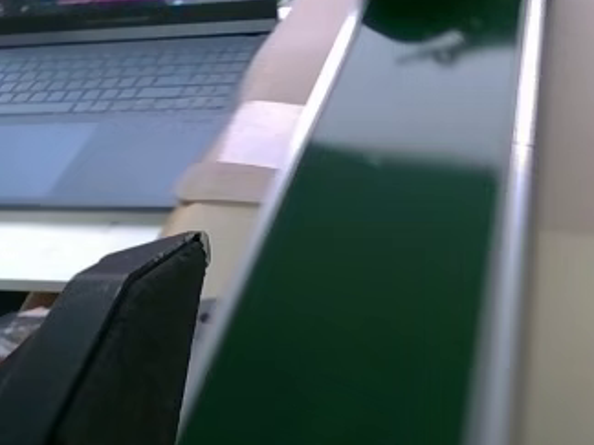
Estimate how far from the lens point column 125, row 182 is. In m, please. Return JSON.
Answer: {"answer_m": 0.516}
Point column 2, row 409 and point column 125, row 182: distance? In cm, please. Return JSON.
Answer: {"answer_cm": 46.1}
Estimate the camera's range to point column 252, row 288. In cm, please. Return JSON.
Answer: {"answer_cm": 22.8}
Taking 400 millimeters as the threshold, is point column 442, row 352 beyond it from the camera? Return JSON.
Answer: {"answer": false}
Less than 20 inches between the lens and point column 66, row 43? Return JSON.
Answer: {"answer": false}
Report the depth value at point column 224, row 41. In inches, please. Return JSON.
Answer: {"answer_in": 25.2}
